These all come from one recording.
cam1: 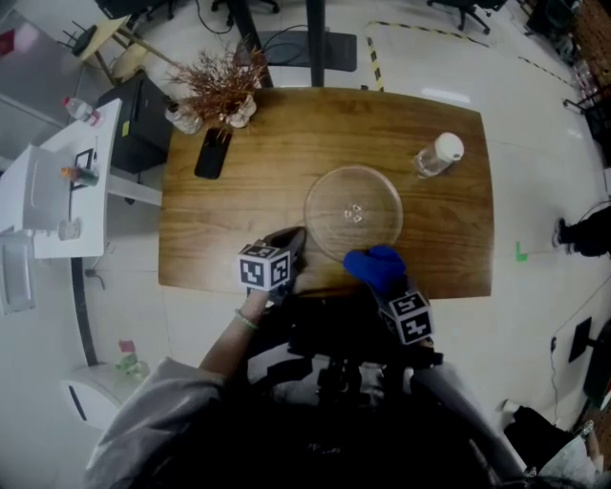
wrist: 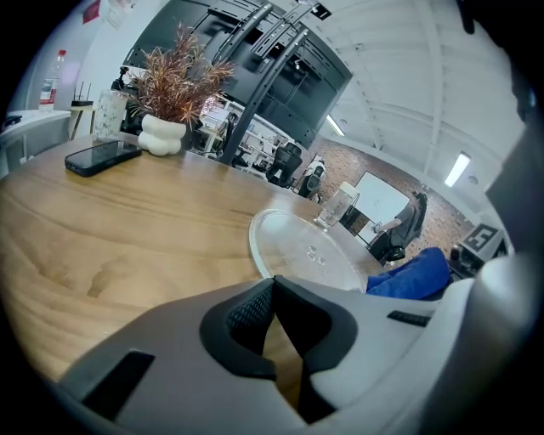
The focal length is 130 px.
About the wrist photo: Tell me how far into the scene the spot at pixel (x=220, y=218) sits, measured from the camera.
180 millimetres

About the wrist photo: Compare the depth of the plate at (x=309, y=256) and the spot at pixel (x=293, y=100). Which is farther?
the spot at pixel (x=293, y=100)

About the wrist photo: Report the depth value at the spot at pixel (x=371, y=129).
2484 millimetres

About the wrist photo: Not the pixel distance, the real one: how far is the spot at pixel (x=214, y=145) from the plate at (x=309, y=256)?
2889 millimetres

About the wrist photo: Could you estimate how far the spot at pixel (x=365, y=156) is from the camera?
3174 millimetres

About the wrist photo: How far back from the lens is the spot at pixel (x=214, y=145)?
2304 millimetres

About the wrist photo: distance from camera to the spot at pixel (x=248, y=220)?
215 millimetres

